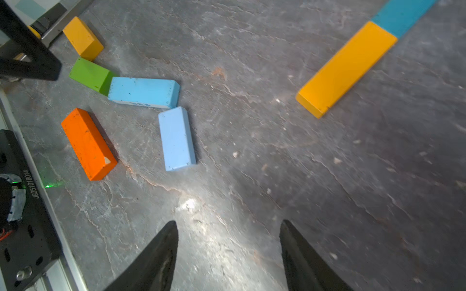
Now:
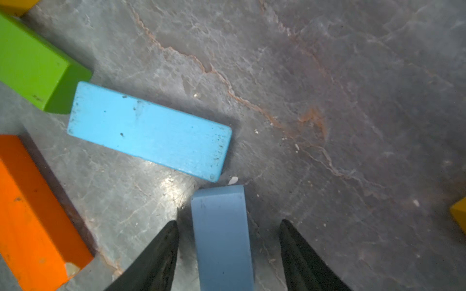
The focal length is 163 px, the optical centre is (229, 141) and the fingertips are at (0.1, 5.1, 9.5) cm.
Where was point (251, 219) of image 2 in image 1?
[192, 126]
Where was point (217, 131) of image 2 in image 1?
[168, 82]
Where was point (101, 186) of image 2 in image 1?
[121, 126]
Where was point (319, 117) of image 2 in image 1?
[221, 70]
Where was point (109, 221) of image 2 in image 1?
[125, 143]
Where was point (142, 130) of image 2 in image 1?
[137, 89]
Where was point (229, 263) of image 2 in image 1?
[177, 142]
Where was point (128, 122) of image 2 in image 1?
[132, 88]
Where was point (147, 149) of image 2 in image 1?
[139, 96]
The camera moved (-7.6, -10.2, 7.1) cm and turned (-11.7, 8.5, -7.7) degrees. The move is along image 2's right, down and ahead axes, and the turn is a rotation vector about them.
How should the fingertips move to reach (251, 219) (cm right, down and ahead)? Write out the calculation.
Same point in image 1: (192, 126)
Lens distortion: small
Corrected for the turn = (192, 126) rotated by (11.7, -8.5, 7.7) degrees = (168, 83)
Parallax in y = 83 - 219 = -136 px
Pixels from centre = 83 - 141 = -58 px
Depth = (focal length * move down - pixels from centre * move ahead) / parallax = (163 * (-10.2) - (-58) * 7.1) / (-136) = (-1662.6 - (-411.8)) / (-136) = -1250.8 / (-136) = 9.2 cm
Right of the camera: about 1.2 cm
Down from the camera: about 4.1 cm
From the fingertips = (right, down, depth) - fingertips = (1.2, 4.1, 9.2) - (0.1, 5.1, 9.5) = (1.1, -1.0, -0.3) cm
Between the fingers? yes
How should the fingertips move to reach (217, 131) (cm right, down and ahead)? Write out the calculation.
Same point in image 1: (168, 82)
Lens distortion: small, but non-square pixels can throw off triangulation
Depth: about 8.5 cm
Right of the camera = (x - centre x) * depth / focal length = (217 - 229) * 8.5 / 163 = -0.6 cm
Down from the camera = (y - centre y) * depth / focal length = (131 - 141) * 8.5 / 163 = -0.5 cm
From the fingertips = (right, down, depth) - fingertips = (-0.6, -0.5, 8.5) - (0.1, 5.1, 9.5) = (-0.7, -5.6, -1.0) cm
Between the fingers? no
